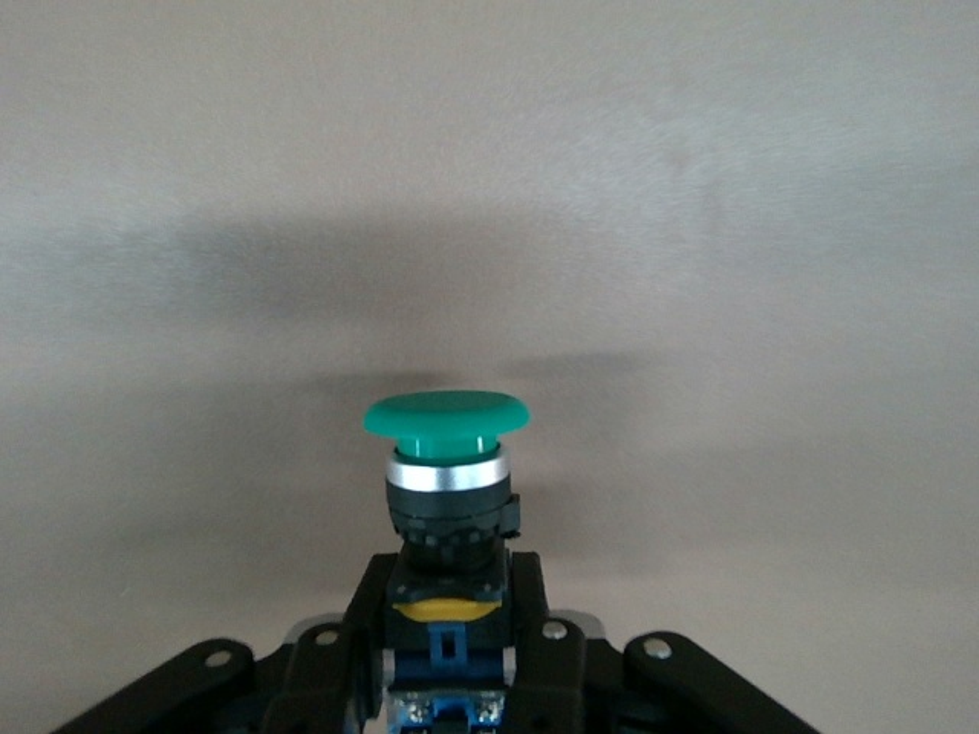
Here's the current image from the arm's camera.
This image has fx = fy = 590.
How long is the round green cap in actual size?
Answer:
I'd put the round green cap at 3.4 centimetres.
